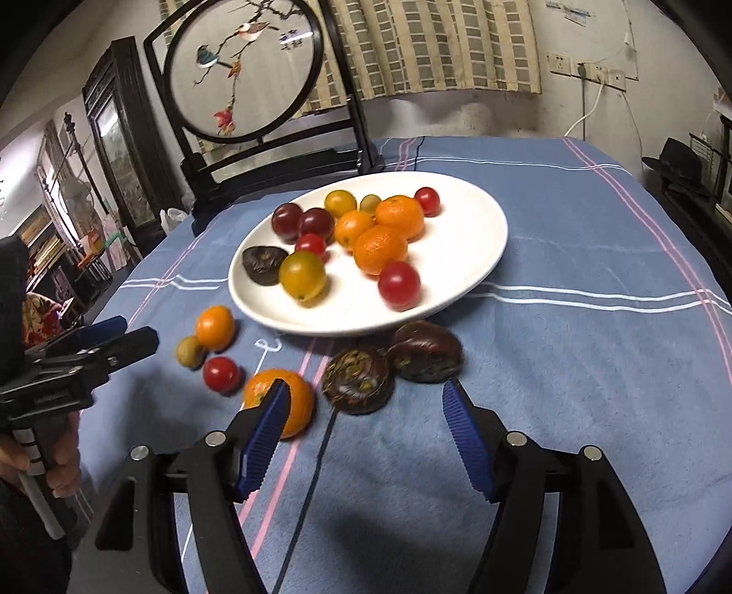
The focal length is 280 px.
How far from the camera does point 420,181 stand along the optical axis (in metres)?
0.307

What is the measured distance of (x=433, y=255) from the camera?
0.237 metres

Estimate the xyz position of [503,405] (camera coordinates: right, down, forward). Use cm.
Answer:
(7.7, 5.4, 14.0)

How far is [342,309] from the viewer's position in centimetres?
21.5

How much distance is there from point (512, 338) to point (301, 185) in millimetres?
443

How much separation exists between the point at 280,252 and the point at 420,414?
191 mm

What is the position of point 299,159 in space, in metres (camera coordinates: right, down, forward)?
(-0.111, -0.248, 0.405)

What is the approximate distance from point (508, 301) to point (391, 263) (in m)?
0.091

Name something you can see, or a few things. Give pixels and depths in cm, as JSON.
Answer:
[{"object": "white plate", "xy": [476, 273], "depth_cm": 17.2}, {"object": "dark fruit", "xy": [358, 380], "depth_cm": 15.4}]

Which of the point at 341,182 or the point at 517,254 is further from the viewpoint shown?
the point at 341,182

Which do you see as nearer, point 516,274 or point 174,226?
point 516,274

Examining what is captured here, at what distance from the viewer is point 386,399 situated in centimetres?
15.7

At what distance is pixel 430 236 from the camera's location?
0.258 metres

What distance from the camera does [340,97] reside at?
739mm

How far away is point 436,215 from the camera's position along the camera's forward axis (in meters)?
0.281

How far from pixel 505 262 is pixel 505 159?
0.289 m

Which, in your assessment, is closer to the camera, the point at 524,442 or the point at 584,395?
the point at 524,442

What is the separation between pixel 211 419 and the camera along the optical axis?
0.575ft
